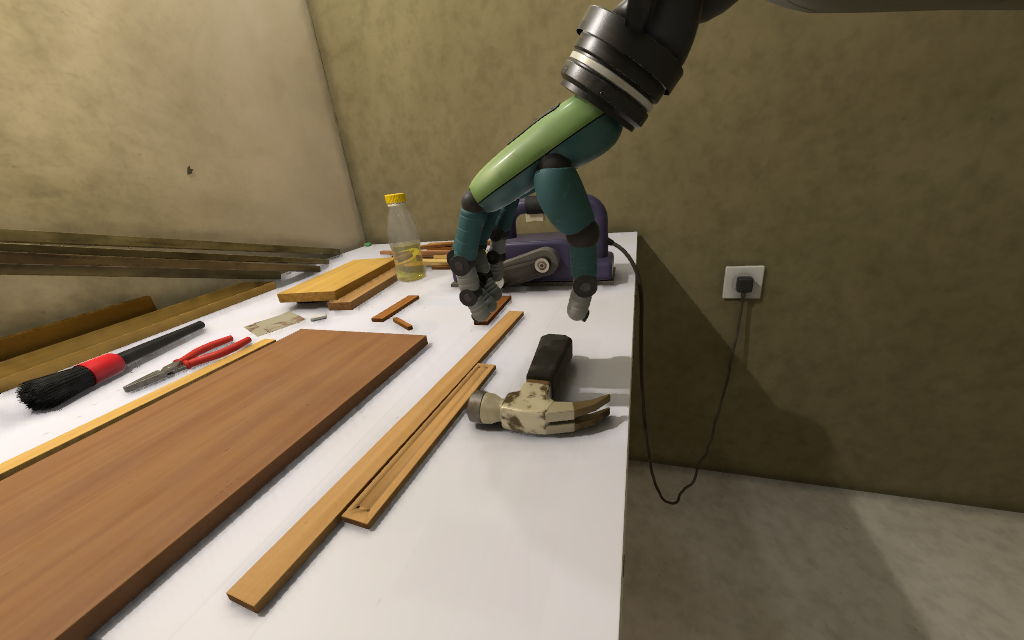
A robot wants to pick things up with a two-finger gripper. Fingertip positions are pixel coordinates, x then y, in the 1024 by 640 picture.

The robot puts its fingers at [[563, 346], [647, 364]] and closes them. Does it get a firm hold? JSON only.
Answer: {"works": false, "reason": "slips"}

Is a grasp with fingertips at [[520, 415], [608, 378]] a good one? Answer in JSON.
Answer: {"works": false, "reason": "finger_hits_object"}

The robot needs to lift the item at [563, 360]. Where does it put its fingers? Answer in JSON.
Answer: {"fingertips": [[513, 365], [589, 387]]}

